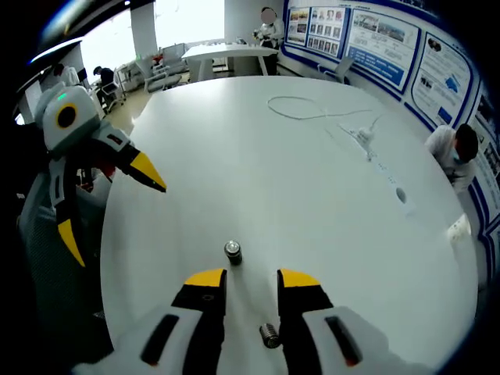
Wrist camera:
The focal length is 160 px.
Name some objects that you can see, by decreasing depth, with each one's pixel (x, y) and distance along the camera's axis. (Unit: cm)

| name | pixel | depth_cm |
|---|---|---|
| office chair | [339, 73] | 169.4 |
| office chair | [162, 80] | 163.9 |
| white desk | [261, 176] | 26.8 |
| small metal cylinder | [232, 249] | 14.3 |

